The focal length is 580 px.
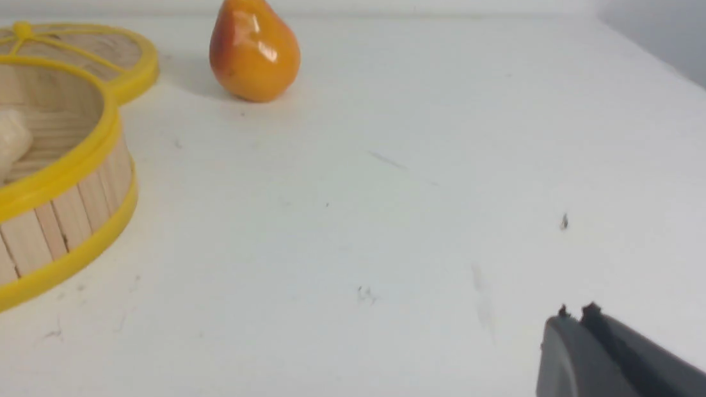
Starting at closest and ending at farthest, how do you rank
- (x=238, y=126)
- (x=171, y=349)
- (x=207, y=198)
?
(x=171, y=349) < (x=207, y=198) < (x=238, y=126)

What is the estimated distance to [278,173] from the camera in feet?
1.397

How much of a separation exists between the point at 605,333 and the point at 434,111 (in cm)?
43.0

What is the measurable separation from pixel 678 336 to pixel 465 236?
127mm

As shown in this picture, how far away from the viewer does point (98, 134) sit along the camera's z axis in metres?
0.334

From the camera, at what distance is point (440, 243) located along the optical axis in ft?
1.186

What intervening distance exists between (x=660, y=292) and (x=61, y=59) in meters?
0.498

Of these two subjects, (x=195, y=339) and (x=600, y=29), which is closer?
(x=195, y=339)

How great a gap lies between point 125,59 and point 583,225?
1.375 ft

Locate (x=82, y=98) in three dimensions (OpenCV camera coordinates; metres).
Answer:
(-0.193, -0.071, 0.419)

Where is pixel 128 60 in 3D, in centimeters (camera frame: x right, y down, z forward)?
(-20.7, -12.7, 54.2)

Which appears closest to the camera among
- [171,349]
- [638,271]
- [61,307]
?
[171,349]

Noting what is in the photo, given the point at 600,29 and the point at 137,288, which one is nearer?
the point at 137,288

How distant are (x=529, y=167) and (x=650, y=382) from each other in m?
0.369

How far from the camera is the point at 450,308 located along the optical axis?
315mm

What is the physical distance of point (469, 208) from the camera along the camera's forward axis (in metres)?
0.395

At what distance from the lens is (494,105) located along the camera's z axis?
529 millimetres

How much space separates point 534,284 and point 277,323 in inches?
5.81

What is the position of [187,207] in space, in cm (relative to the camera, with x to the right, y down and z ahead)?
(-11.1, 0.6, 38.9)

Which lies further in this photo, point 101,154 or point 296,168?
point 296,168

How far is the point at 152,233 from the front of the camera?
36.4 cm

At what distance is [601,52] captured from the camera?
64.5cm

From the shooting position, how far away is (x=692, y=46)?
30.18 inches
